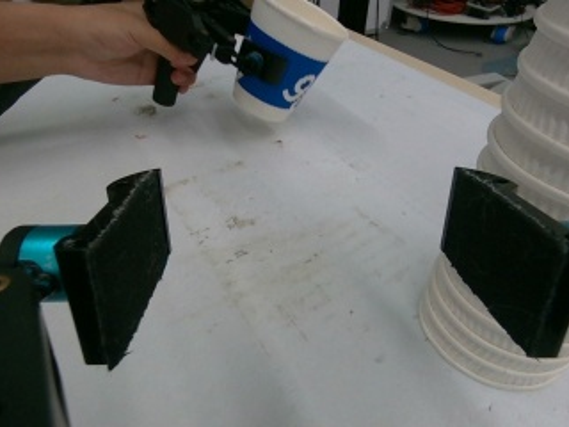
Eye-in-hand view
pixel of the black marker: No black marker in view
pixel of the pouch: Not in this picture
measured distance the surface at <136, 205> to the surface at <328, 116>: 347 millimeters
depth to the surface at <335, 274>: 253 millimeters
